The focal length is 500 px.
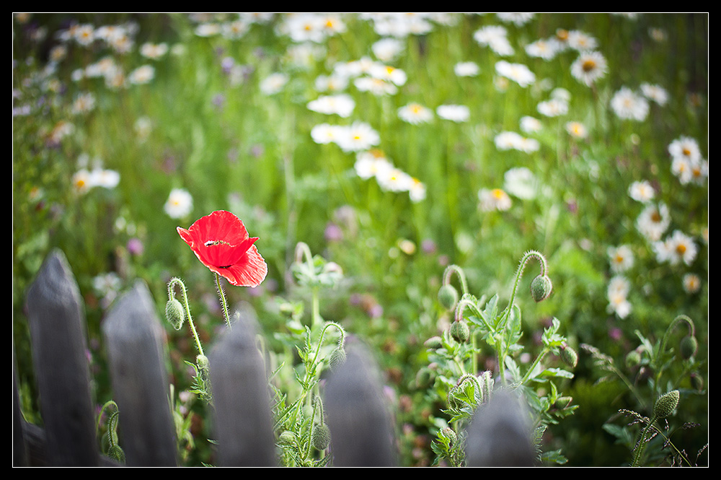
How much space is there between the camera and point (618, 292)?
1.85m

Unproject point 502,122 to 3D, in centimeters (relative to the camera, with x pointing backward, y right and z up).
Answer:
(-261, 74, 61)

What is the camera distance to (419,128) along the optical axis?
8.84ft

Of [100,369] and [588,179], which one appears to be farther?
[588,179]

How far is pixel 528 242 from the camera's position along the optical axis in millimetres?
2066

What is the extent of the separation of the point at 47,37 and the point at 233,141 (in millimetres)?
1081

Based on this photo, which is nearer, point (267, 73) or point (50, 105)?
point (50, 105)

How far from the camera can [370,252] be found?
2.01m

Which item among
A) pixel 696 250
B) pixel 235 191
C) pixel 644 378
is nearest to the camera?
pixel 644 378

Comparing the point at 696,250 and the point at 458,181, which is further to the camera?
the point at 458,181

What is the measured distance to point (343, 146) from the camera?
79.0 inches

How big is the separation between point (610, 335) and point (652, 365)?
0.73m

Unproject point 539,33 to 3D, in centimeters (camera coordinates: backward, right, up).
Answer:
(-274, 98, 113)

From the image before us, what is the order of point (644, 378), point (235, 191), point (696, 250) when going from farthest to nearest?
point (235, 191) > point (696, 250) > point (644, 378)

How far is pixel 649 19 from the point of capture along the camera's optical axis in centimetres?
279

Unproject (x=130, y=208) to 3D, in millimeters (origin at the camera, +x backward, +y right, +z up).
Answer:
(-2365, -1086, 146)

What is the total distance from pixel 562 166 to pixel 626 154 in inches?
19.3

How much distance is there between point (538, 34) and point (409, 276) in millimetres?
1651

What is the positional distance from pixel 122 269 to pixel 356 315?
3.15 ft

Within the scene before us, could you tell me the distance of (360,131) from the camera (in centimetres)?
215

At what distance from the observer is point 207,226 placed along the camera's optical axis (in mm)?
931

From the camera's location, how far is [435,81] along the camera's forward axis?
9.12ft

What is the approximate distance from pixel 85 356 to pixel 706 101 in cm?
248
